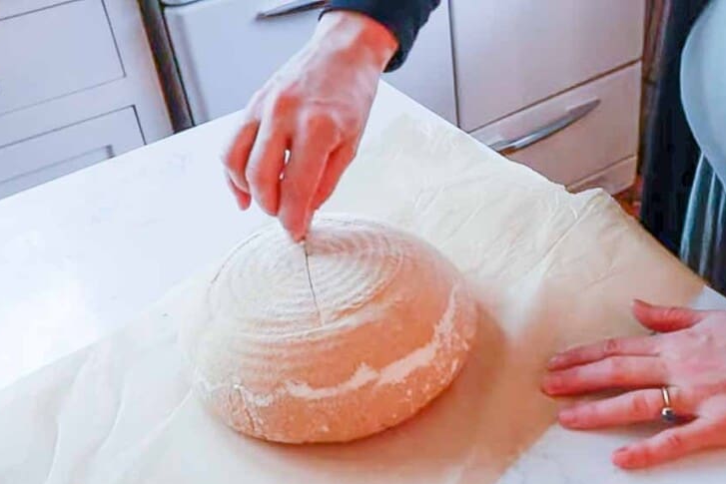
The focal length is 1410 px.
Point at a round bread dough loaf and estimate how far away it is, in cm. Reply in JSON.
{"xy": [328, 331], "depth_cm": 101.5}
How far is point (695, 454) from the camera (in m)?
1.002
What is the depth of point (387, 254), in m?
1.065
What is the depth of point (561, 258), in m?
1.169
